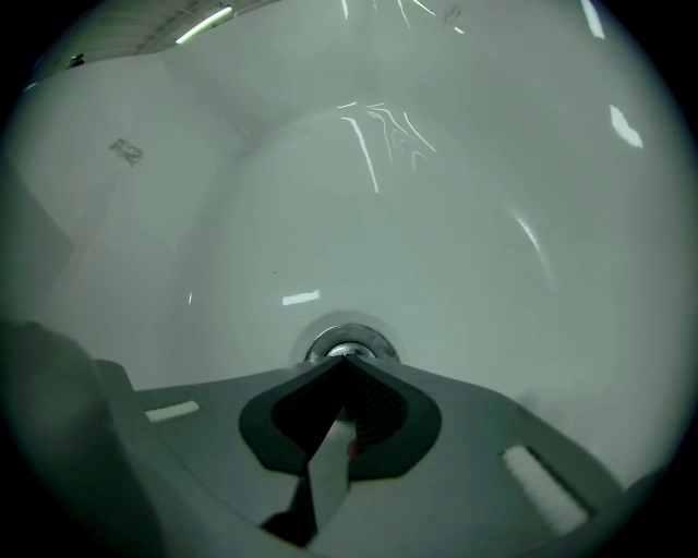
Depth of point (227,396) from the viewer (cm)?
5.2
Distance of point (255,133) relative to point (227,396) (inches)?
20.8
